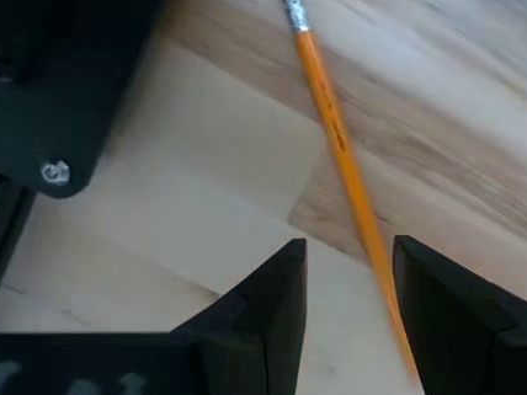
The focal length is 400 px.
<question>After a 4.1 in push forward along its pointing axis, is the end effector still shy of the orange pencil? Return a boolean.</question>
<answer>False</answer>
<question>does the gripper's pointing line pass within 0.81 in of the orange pencil
Return a boolean.</question>
<answer>False</answer>
